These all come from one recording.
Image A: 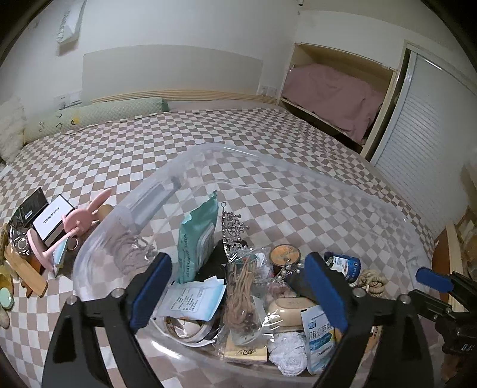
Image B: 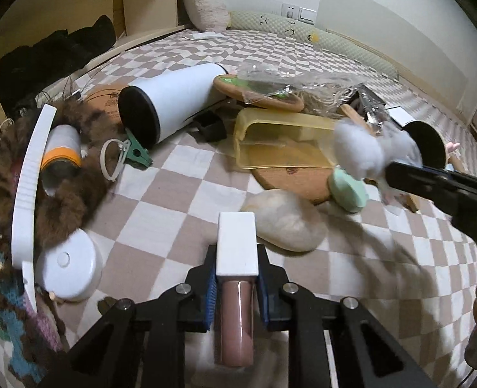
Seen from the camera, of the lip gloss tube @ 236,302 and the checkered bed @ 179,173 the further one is the checkered bed.
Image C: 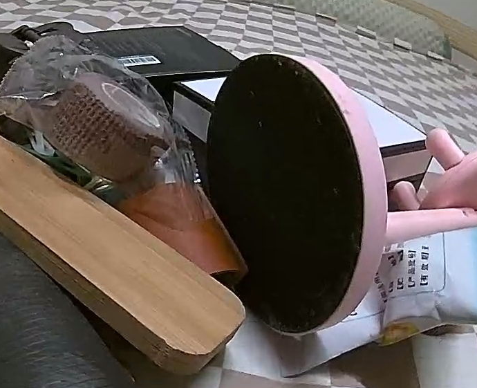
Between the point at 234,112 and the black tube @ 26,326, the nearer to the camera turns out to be the black tube @ 26,326.
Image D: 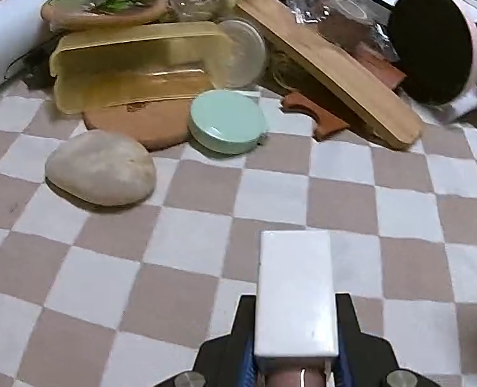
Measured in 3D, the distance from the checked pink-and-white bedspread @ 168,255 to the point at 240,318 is 9.5 cm.
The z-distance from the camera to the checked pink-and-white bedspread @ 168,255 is 19.2 cm.
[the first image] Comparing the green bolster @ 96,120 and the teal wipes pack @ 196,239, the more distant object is the green bolster.
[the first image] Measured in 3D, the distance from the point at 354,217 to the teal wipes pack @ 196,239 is 50.5 cm.
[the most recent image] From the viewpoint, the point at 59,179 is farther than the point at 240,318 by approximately 10.2 cm.
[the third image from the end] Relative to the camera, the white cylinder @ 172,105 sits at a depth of 15.6 cm.
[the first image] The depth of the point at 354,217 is 50.2 cm.
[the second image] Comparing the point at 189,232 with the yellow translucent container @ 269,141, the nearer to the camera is the point at 189,232.
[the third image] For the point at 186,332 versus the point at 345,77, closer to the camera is the point at 186,332.
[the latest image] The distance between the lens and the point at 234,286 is 18.1 cm.
